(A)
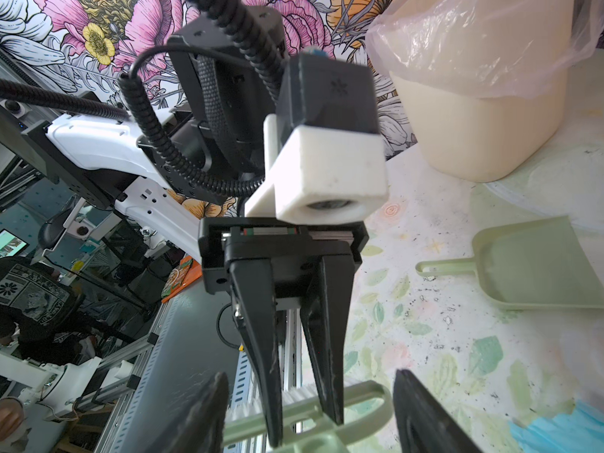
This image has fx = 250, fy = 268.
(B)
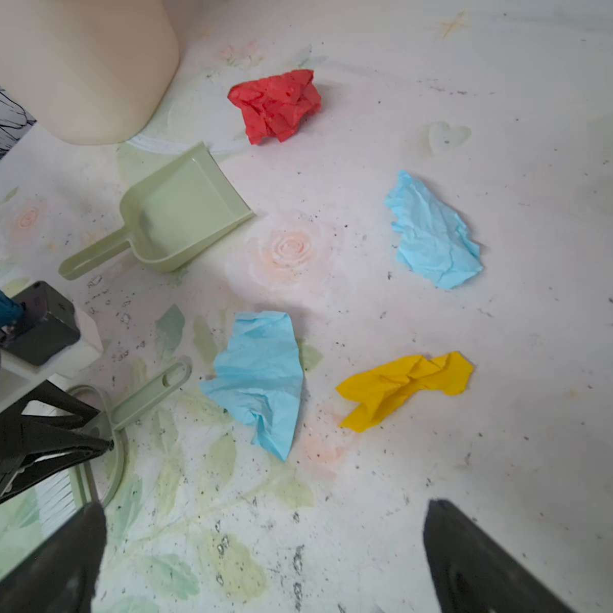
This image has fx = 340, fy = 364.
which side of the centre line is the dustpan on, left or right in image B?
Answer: Left
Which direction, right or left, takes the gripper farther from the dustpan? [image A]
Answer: Left
